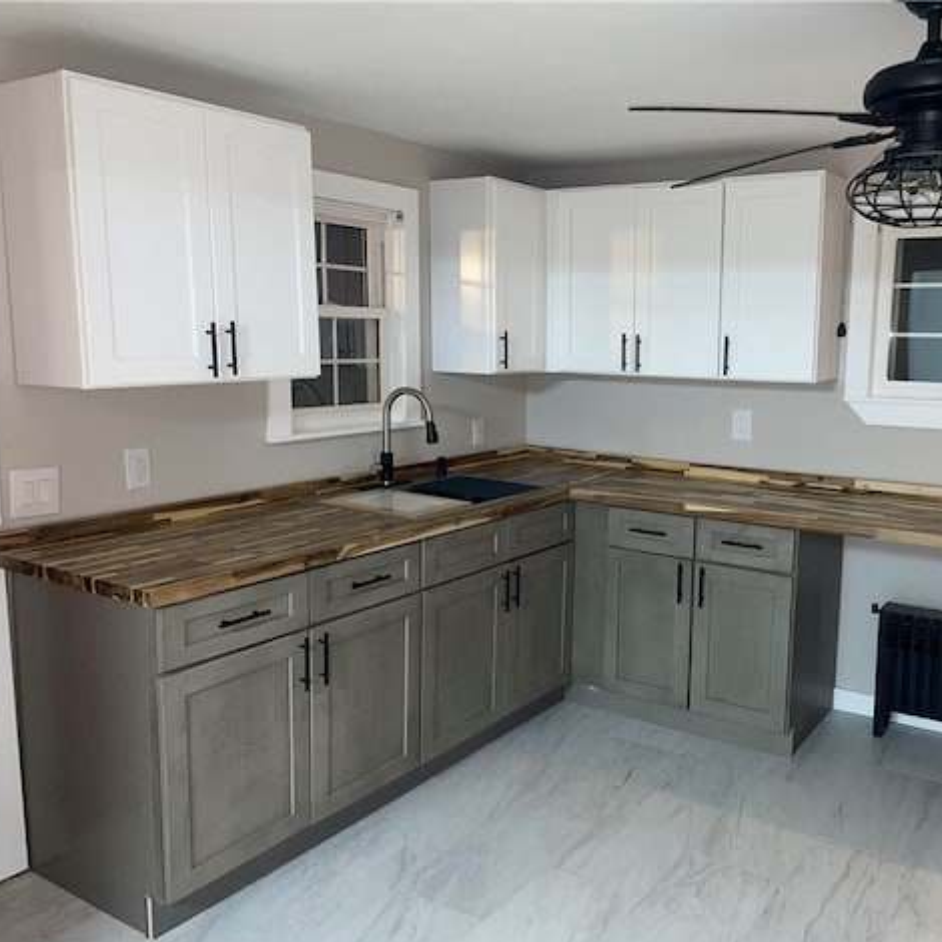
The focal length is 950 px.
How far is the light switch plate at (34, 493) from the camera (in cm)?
252.5
